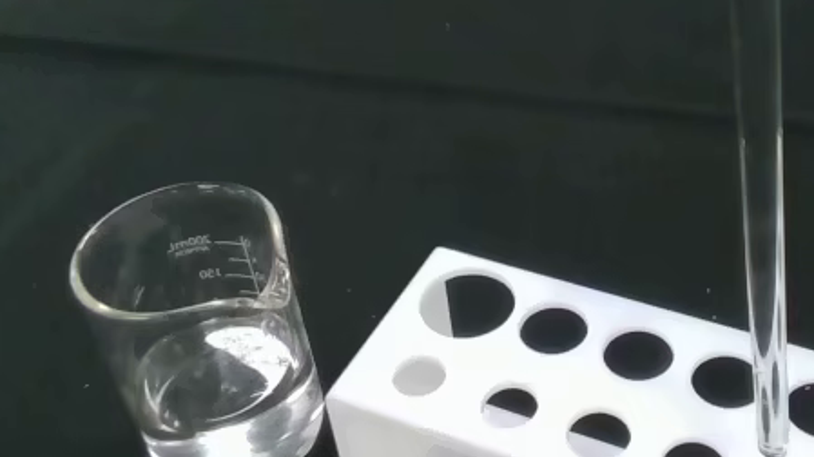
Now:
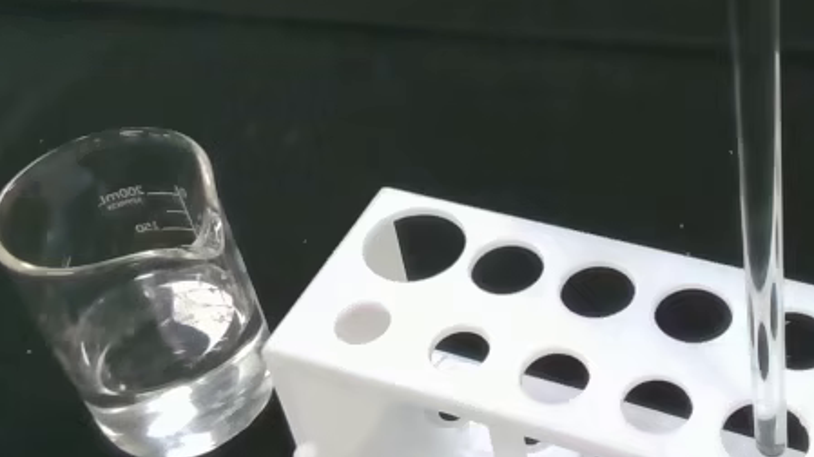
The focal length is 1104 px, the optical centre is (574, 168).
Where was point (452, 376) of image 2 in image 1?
[502, 430]
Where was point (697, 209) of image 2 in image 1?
[722, 275]
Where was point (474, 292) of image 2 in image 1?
[522, 351]
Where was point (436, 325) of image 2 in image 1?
[487, 381]
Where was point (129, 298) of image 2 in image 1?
[191, 340]
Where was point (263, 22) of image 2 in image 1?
[311, 76]
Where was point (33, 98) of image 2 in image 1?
[90, 141]
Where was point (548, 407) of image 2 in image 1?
out of view
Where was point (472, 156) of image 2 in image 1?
[508, 215]
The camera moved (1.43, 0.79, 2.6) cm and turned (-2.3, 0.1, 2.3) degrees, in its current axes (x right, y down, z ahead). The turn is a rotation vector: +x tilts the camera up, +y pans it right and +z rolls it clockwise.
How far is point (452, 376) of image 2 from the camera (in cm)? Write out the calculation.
Same point in image 1: (502, 430)
Lens distortion: small
Corrected for the turn = (502, 430) rotated by (2.3, -0.1, -2.3) degrees = (510, 386)
Shift in x = 510 - 452 = 58 px
Pixels from centre = 510 - 574 = -64 px
Depth = (focal length · move right - pixels from centre · move ahead) / shift = (1104 · 1.43 - (-64) · 2.6) / 58 = (1578.72 - (-166.4)) / 58 = 1745.12 / 58 = 30.1 cm
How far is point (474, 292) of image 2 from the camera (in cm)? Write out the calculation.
Same point in image 1: (522, 351)
Lens distortion: small
Corrected for the turn = (522, 351) rotated by (2.3, -0.1, -2.3) degrees = (527, 308)
Shift in x = 527 - 474 = 53 px
Pixels from centre = 527 - 574 = -47 px
Depth = (focal length · move right - pixels from centre · move ahead) / shift = (1104 · 1.43 - (-47) · 2.6) / 53 = (1578.72 - (-122.2)) / 53 = 1700.92 / 53 = 32.1 cm
